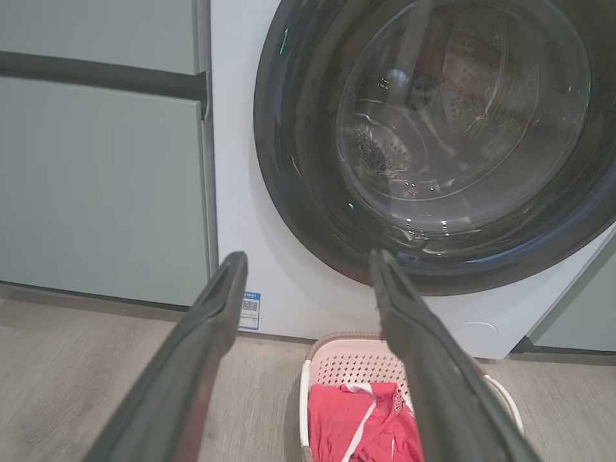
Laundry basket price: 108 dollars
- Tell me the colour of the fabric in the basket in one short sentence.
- The fabric is red with some white.
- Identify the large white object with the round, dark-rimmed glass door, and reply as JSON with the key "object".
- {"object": "washing machine"}
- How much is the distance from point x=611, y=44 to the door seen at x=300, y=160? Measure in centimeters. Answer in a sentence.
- Measured point to point, point x=611, y=44 and the door seen at x=300, y=160 are 35.9 cm apart.
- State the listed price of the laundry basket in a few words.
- 108 dollars
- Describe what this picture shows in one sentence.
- A gripper's two fingers reach toward a front-loading washing machine set between pale green cabinets, with a basket of red fabric on the floor in front of it.
